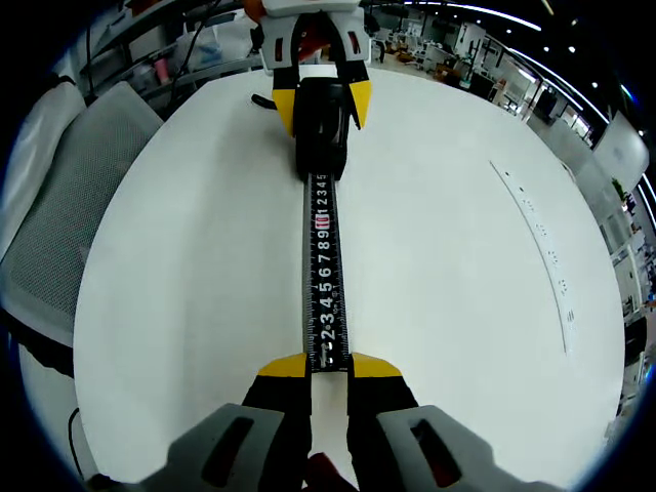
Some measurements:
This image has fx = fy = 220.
Input: So how far away from us is the surface at (404, 241) in this picture?
Output: 17.3 centimetres
Input: Can you tell me whether the surface at (480, 300) or the surface at (201, 153) is closer to the camera?
Output: the surface at (480, 300)
Input: What is the depth value of the surface at (347, 158)?
Output: 21.7 centimetres
Input: Estimate the camera's range to the surface at (309, 217).
Output: 15.8 centimetres
Input: How far is the surface at (180, 377) from me, looking through this camera?
Output: 10.9 centimetres
Input: distance camera the surface at (265, 314)
Output: 13.9 centimetres
